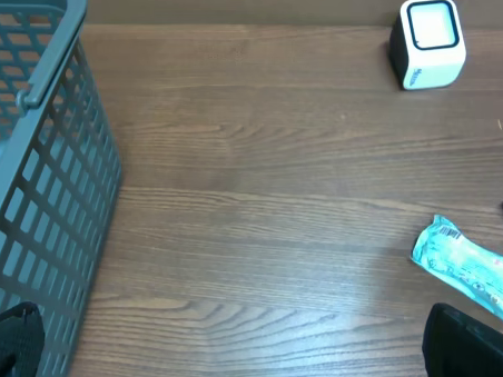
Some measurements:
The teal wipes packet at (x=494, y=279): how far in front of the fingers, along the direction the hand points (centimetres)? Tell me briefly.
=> Something like 25.1 centimetres.
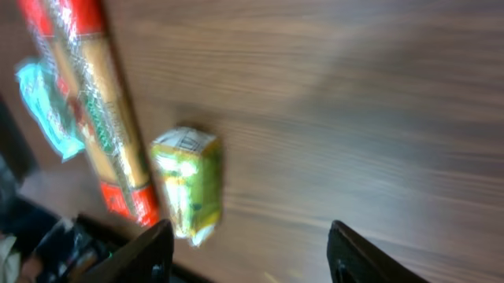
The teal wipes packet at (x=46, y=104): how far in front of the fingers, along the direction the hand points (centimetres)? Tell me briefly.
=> Something like 22.9 centimetres.
